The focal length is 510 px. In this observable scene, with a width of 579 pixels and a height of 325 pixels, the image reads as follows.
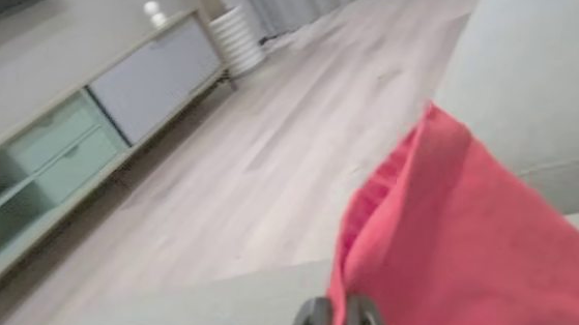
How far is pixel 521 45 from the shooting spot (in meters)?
0.635

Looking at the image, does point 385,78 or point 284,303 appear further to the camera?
point 385,78

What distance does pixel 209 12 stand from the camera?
11.237 ft

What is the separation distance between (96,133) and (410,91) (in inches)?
54.09

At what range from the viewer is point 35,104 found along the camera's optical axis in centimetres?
251.4

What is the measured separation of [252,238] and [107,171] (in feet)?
3.842

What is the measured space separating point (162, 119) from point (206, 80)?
46.4cm

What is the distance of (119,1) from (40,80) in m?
0.744

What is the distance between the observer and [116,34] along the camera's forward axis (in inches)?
118.19

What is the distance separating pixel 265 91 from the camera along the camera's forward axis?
2.809m

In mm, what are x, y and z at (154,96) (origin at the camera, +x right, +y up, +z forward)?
(-648, 305, 2658)

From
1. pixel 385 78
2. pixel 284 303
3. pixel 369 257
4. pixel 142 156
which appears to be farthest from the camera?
pixel 142 156

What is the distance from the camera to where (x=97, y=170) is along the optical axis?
231.3cm

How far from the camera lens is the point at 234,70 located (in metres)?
3.351

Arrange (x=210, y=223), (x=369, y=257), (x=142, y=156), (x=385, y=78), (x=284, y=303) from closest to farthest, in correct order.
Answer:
(x=369, y=257) → (x=284, y=303) → (x=210, y=223) → (x=385, y=78) → (x=142, y=156)

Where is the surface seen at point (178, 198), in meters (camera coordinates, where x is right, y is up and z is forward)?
(-0.431, -0.144, 2.049)

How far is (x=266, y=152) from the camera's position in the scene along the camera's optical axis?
1.972 metres

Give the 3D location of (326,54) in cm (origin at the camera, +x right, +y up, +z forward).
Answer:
(20.0, 54.8, 281.6)

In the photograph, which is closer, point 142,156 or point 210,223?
point 210,223

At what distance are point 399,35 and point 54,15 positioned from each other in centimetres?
165.6

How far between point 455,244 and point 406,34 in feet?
7.774

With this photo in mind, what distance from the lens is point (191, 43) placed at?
298.3cm
